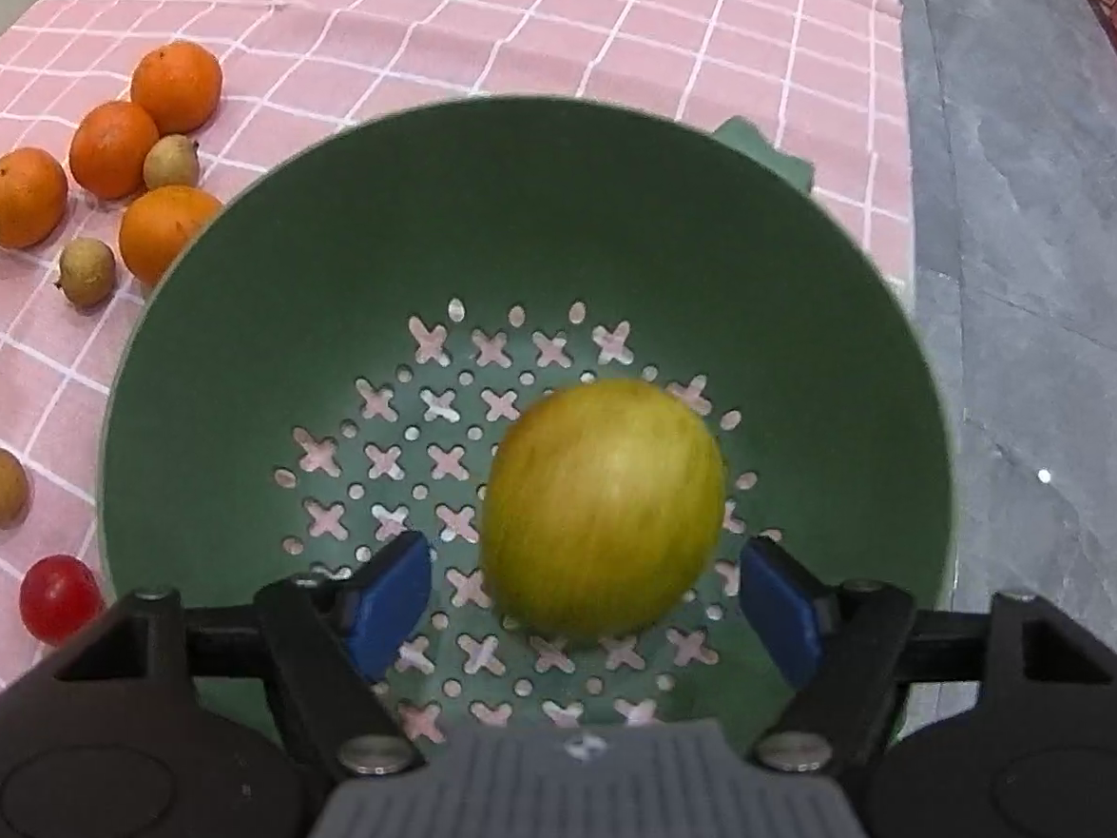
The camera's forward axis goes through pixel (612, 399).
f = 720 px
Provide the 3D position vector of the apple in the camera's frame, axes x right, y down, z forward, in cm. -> (0.3, 2.7, 15.4)
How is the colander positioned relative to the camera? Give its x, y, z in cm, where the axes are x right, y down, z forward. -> (-9.7, -1.3, 16.8)
